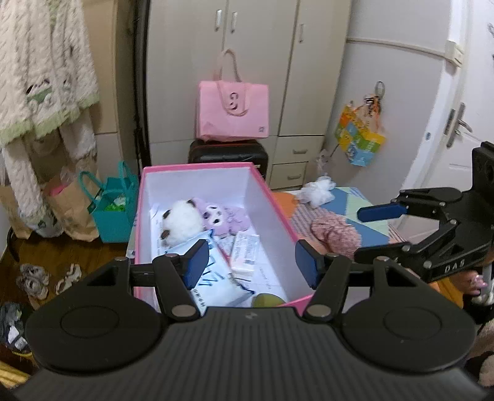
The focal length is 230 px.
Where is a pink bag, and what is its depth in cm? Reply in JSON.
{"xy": [234, 110], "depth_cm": 97.0}
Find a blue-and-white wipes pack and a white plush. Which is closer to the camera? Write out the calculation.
Blue-and-white wipes pack: at (216, 288), depth ≈ 28.7 cm
White plush: at (182, 221), depth ≈ 34.4 cm
Comparison: 28.7 < 34.4
Closer to the camera: blue-and-white wipes pack
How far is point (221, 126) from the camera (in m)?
0.96
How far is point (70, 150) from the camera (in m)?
0.86
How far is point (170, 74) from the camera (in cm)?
87.7
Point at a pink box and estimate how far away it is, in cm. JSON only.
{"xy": [234, 184], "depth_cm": 45.4}
